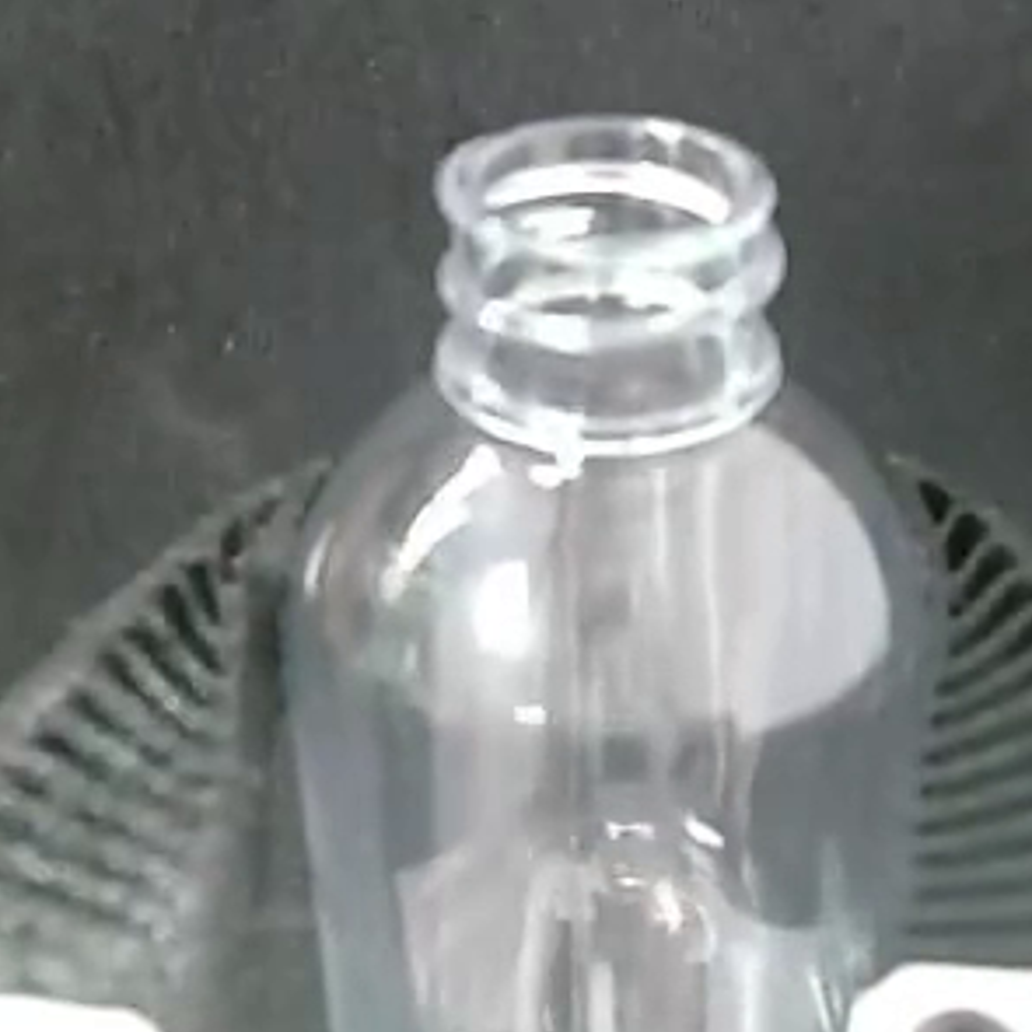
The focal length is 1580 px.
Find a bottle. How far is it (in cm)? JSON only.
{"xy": [603, 638], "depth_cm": 10.4}
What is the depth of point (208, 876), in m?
0.095
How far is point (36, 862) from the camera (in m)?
0.091
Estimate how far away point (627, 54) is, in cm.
23.8
